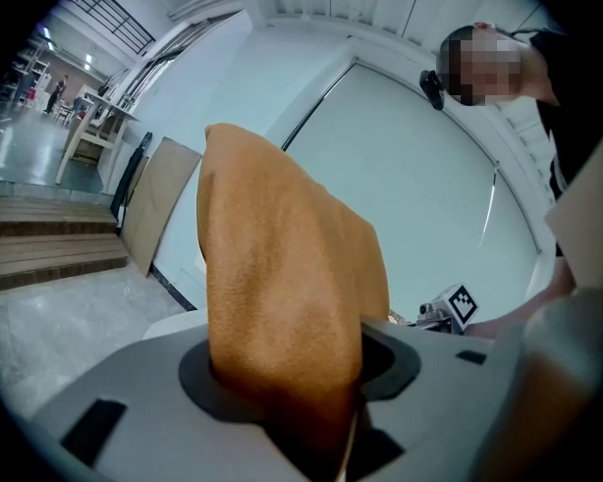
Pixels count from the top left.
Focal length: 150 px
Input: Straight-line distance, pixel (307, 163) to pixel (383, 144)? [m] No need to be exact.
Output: 0.57 m.
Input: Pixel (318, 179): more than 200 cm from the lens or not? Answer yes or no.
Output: No.
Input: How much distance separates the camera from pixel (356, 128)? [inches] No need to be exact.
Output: 35 in.
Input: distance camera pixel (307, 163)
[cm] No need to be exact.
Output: 96 cm.
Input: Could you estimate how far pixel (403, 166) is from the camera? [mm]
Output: 852 mm.
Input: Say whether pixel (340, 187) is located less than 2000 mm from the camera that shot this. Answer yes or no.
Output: Yes.
